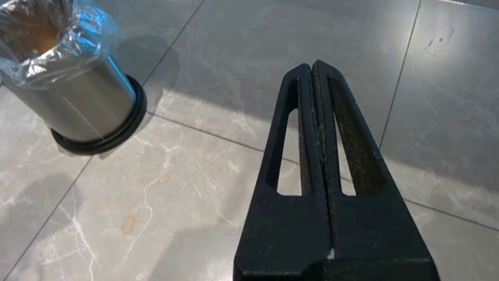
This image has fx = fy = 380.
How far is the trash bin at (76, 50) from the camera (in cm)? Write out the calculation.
True size ≈ 22.9 cm
Opposite edges: (32, 110), (105, 13)
Apparent size = √((105 − 32)² + (110 − 13)²) = 121 px
Depth = focal length × true size ÷ apparent size = 380 × 22.9 ÷ 121 = 71.9 cm
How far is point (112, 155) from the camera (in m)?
0.844
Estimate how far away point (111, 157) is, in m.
0.841
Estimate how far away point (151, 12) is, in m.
1.094
